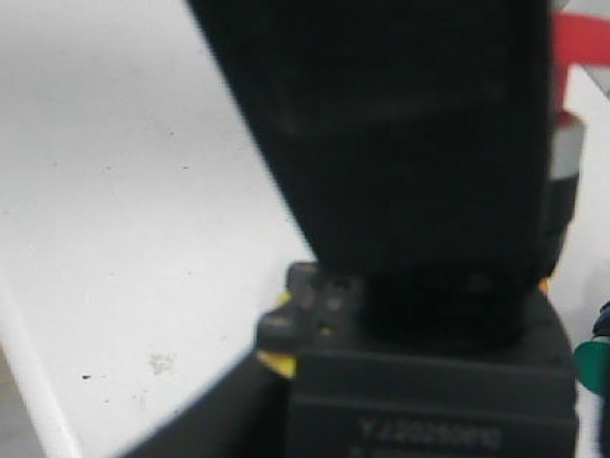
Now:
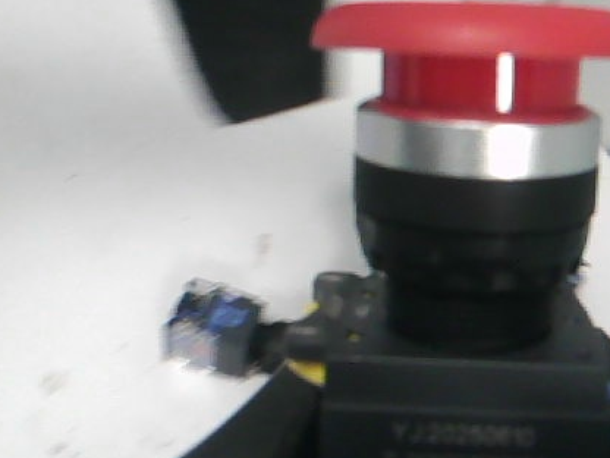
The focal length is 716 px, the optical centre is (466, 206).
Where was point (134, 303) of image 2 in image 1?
[237, 295]
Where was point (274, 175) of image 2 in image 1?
hidden
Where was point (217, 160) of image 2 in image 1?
hidden
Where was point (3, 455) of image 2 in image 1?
[109, 430]
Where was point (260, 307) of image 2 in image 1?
hidden
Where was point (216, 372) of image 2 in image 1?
hidden
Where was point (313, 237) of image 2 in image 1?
hidden
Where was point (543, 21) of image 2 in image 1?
moved
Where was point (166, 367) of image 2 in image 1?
hidden
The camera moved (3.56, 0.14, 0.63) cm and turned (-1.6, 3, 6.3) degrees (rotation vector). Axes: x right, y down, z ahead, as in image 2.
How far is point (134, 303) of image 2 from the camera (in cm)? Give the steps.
Match in image 1: (237, 295)
Lens distortion: small
With the camera's turn undone = (237, 295) rotated by (1.6, -3, -6.3) degrees = (206, 303)
Shift in x = 206 - 134 = 72 px
Pixels from centre = 206 - 466 = -260 px
Depth = (focal length × move right - pixels from centre × move ahead) / shift = (716 × 3.56 - (-260) × 0.63) / 72 = (2548.96 - (-163.8)) / 72 = 2712.76 / 72 = 37.7 cm
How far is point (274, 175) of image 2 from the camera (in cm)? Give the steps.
Match in image 1: hidden, so can't triangulate
Estimated depth ≈ 46.5 cm
